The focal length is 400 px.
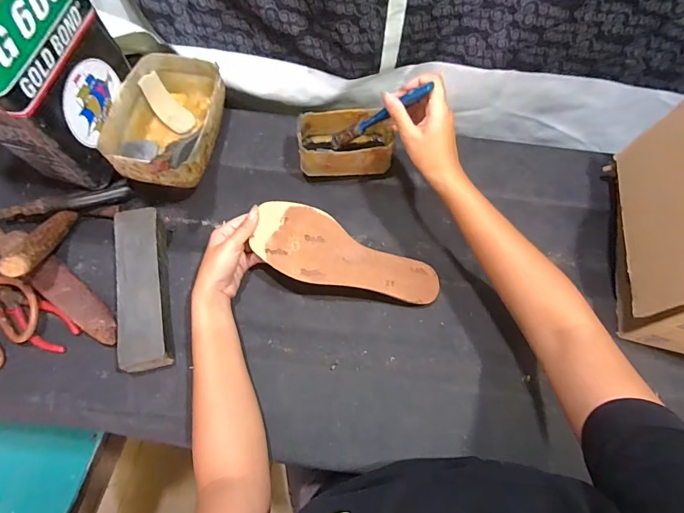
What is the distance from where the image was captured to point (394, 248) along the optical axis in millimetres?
560

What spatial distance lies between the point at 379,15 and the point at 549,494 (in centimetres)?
62.6

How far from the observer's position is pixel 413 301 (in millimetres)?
479

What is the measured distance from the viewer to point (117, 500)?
1.14 m

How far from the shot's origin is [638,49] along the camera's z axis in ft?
2.09

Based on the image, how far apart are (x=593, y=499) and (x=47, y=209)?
0.66 meters

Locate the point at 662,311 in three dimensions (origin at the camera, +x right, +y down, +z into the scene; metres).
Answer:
(0.324, 0.055, 0.399)

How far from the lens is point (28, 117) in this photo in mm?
409

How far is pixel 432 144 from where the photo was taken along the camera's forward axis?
16.89 inches

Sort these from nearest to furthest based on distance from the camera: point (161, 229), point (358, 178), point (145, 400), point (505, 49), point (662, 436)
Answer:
point (662, 436) → point (145, 400) → point (161, 229) → point (358, 178) → point (505, 49)

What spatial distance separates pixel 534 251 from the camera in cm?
39.3

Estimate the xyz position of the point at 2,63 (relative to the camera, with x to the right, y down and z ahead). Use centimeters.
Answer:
(-31.4, -17.9, 36.6)

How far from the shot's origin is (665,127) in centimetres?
44.5

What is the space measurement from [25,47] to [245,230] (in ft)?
0.89

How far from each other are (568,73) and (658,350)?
0.49 meters

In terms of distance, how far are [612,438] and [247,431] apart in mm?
308

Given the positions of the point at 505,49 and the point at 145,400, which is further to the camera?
the point at 505,49

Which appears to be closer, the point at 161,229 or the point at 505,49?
the point at 161,229

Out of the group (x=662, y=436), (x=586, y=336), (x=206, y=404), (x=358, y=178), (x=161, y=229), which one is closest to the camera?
(x=662, y=436)

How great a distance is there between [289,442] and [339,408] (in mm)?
65

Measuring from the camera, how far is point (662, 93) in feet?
2.26

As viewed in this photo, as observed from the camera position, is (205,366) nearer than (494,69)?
Yes

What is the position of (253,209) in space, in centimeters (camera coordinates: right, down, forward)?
(-10.7, -5.7, 47.5)
